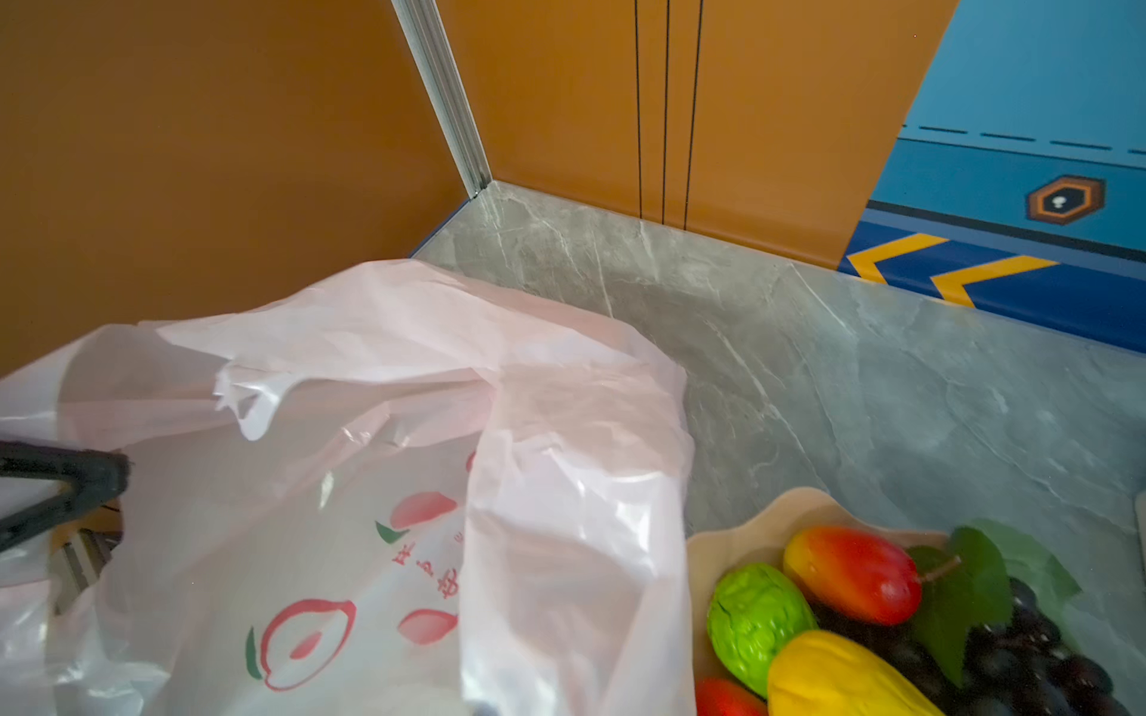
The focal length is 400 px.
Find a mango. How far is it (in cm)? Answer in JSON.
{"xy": [849, 570], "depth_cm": 24.7}
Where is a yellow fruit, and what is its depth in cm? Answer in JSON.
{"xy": [829, 677], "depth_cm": 19.6}
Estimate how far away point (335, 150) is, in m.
0.568
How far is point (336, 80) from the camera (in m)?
0.540
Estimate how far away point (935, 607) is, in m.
0.228
